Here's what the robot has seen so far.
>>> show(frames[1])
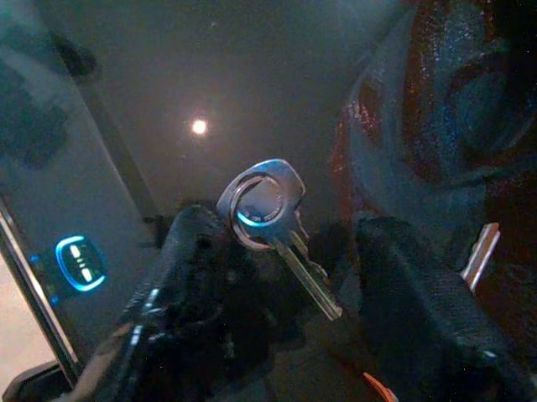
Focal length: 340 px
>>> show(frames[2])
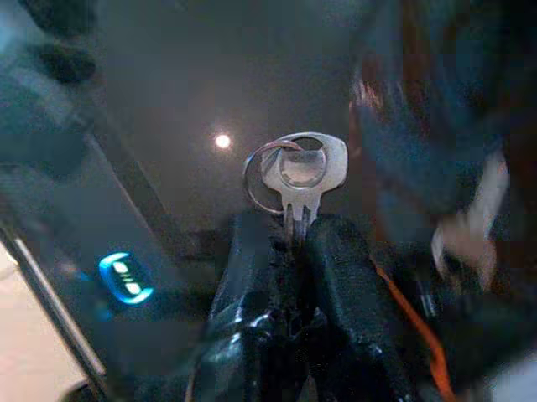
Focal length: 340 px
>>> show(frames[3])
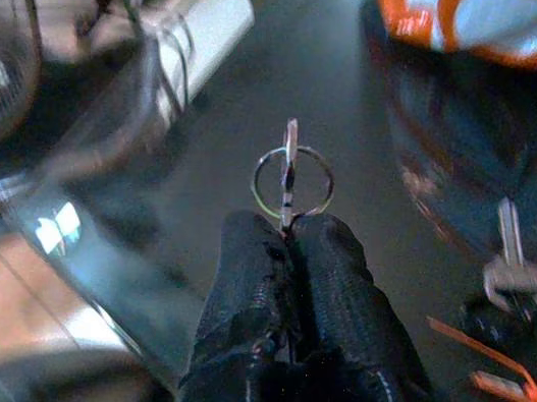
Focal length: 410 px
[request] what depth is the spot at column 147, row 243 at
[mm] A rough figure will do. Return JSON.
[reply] {"estimate_mm": 237}
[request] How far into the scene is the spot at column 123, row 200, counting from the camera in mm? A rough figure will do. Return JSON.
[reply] {"estimate_mm": 258}
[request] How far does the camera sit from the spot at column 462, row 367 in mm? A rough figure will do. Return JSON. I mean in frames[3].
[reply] {"estimate_mm": 156}
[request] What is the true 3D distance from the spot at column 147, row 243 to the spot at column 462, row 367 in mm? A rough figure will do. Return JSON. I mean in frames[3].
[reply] {"estimate_mm": 169}
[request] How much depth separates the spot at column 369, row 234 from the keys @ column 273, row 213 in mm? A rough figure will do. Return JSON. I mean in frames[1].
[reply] {"estimate_mm": 25}
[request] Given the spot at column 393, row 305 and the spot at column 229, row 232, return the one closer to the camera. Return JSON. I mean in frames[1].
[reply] {"estimate": "spot at column 393, row 305"}
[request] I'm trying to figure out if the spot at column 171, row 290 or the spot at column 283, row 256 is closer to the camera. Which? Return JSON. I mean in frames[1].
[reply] {"estimate": "spot at column 171, row 290"}
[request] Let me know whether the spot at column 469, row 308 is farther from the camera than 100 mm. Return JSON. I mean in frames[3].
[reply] {"estimate": true}
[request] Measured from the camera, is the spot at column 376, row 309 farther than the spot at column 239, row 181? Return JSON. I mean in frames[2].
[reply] {"estimate": false}
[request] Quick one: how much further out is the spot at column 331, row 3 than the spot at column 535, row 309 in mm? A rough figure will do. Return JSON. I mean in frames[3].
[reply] {"estimate_mm": 111}
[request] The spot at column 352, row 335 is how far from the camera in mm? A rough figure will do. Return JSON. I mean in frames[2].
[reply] {"estimate_mm": 58}
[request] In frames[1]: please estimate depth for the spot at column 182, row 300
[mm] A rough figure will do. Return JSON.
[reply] {"estimate_mm": 65}
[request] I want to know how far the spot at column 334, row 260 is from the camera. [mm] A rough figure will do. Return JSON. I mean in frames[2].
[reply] {"estimate_mm": 71}
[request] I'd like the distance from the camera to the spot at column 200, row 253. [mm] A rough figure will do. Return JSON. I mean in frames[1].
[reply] {"estimate_mm": 75}
